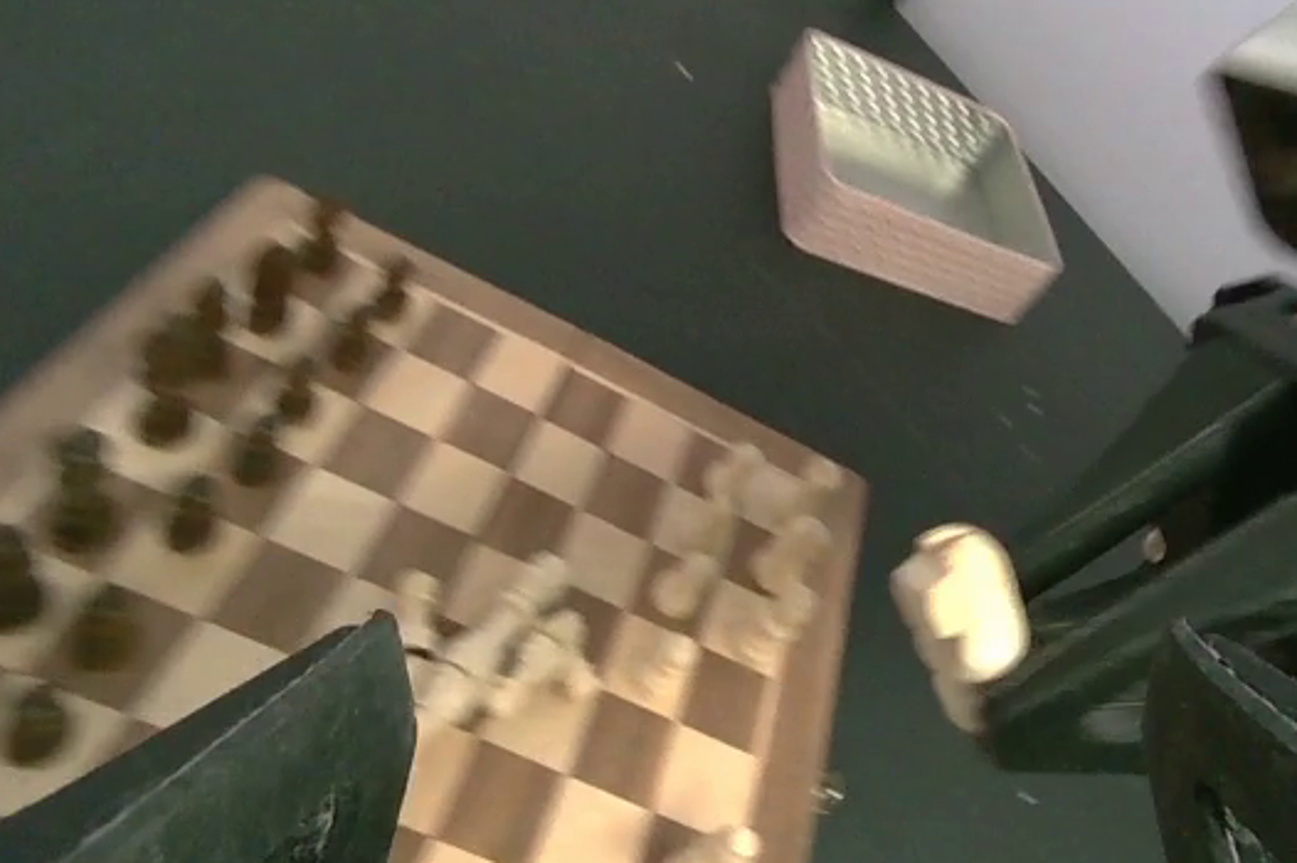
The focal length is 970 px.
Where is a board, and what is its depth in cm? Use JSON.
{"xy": [494, 440], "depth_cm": 36.2}
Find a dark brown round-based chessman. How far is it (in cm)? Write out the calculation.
Position in the image: (40, 723)
Endpoints: (5, 757), (61, 701)
Apparent size = √((61 - 5)² + (757 - 701)²) = 79 px
Real size ≈ 1.8 cm
Distance from the camera = focal length × real size / apparent size = 970 × 1.8 / 79 = 22.1 cm
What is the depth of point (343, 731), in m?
0.082
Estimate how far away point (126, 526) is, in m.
0.284
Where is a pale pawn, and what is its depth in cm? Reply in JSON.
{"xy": [713, 861], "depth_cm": 27.1}
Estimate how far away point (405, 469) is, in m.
0.338
